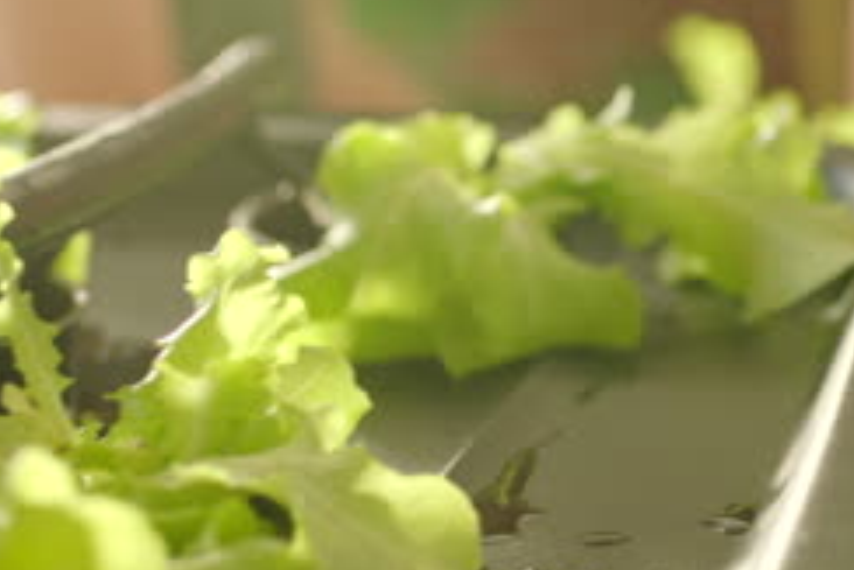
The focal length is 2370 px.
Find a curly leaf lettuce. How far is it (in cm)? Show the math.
Pixel: (449, 257)
Endpoints: (323, 190), (635, 344)
Size in the image = sqrt((635 - 323)^2 + (344 - 190)^2) = 348 px
Real size ≈ 11.0 cm
Distance = focal length * real size / size in the image = 2370 * 11.0 / 348 = 74.9 cm
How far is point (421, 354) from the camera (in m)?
0.757
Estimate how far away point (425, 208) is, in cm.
75.2
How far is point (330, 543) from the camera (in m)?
0.609
